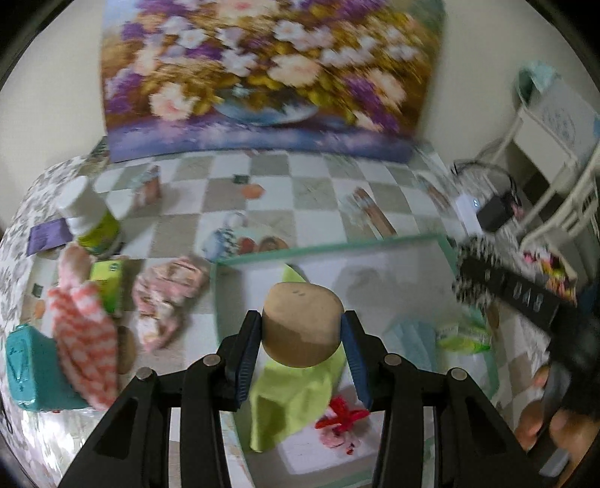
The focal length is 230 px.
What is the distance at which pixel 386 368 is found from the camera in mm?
70

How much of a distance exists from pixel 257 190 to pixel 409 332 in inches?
10.26

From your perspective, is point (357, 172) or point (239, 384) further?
point (357, 172)

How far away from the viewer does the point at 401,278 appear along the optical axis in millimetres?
263

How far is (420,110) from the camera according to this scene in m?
0.32

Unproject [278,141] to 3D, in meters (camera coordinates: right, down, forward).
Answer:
(-0.035, -0.200, 0.359)

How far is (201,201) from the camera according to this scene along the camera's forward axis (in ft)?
0.95

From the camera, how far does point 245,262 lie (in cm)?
22.7

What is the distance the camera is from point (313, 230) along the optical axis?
28.4cm

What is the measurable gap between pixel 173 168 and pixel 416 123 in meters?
0.45

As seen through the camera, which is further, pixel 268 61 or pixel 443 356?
pixel 268 61

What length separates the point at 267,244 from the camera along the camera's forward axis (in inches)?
10.45

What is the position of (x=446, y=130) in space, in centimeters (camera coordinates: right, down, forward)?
(37.0, -32.0, 42.2)

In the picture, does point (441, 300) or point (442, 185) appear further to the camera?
point (442, 185)

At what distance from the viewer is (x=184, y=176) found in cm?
31.1

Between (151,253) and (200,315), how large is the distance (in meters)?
0.11

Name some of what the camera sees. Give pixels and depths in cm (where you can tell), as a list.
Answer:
- checkered tabletop (308, 195): 31.3 cm
- pink scrunchie (167, 296): 19.4 cm
- green-rimmed tray (337, 249): 24.8 cm
- lime cloth (296, 390): 17.8 cm
- tan sponge puff (303, 324): 11.2 cm
- teal case (33, 369)

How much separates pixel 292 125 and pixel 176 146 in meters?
0.21
